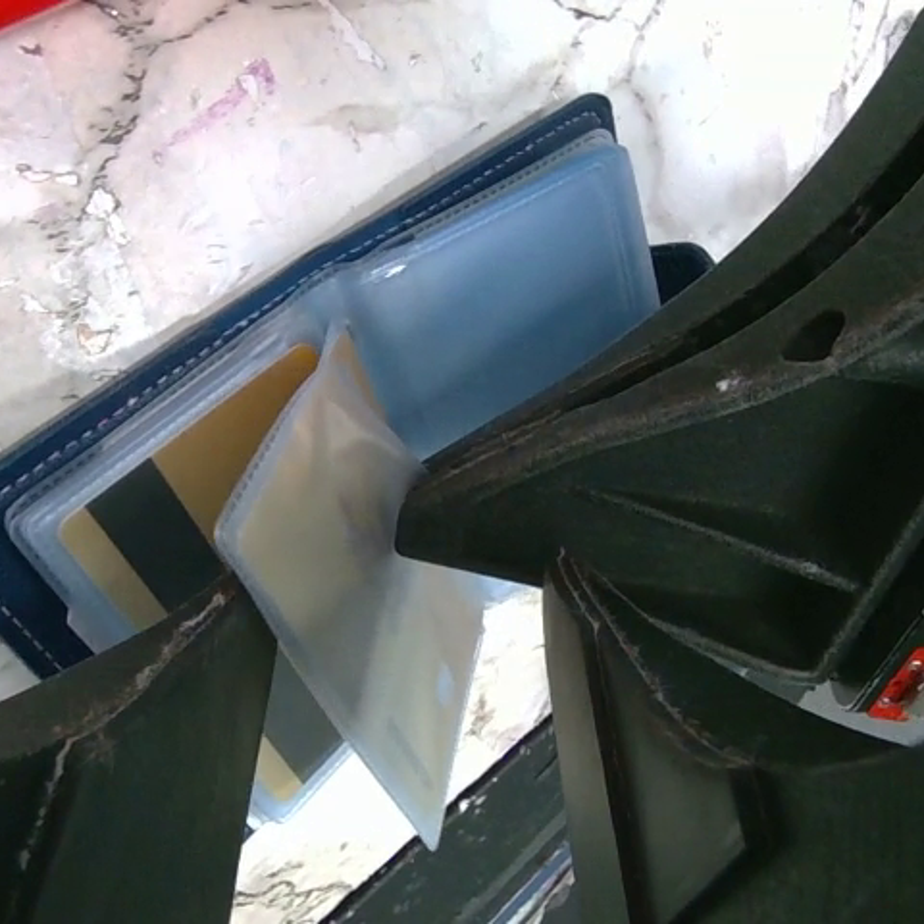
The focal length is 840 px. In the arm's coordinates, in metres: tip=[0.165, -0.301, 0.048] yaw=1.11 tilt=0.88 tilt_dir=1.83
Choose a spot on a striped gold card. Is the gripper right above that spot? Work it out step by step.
Striped gold card: at (218, 453)
Going straight down, the gripper lands at: (299, 518)
Error right in the picture ≈ -0.022 m
Error up in the picture ≈ 0.022 m
Picture right, in the arm's axes = (cos(yaw), sin(yaw)) = (cos(1.11), sin(1.11)) = (0.445, 0.896)
Picture up, in the arm's axes = (-sin(yaw), cos(yaw)) = (-0.896, 0.445)
Move = error right × picture right + error up × picture up = -0.022 × (0.445, 0.896) + 0.022 × (-0.896, 0.445) = (-0.030, -0.010) m
New position = tip + move = (0.165, -0.301) + (-0.030, -0.010) = (0.135, -0.311) m
Length of the move = √((-0.030)² + (-0.010)²) = 0.032 m
Lined up (within 0.02 m)? 0.032 ≥ 0.02, so no
